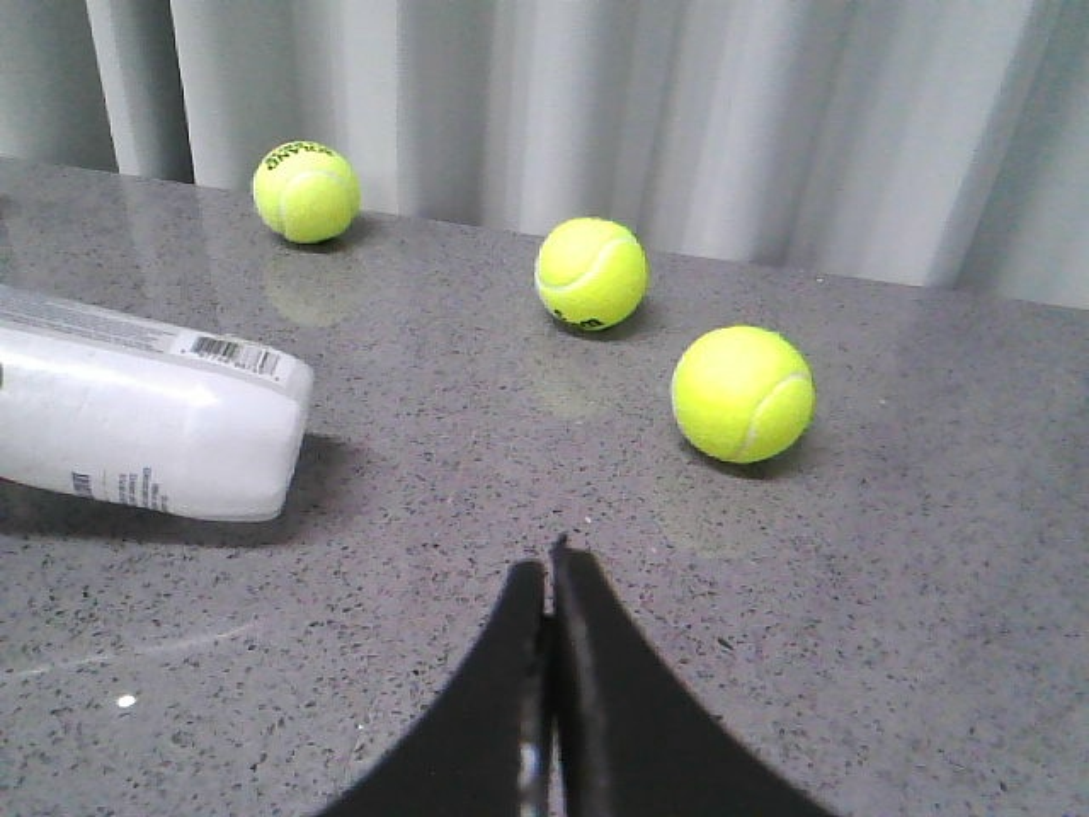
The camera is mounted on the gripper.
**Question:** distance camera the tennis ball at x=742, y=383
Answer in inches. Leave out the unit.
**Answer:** 15.1

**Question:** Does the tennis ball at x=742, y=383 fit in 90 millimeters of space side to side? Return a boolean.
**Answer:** True

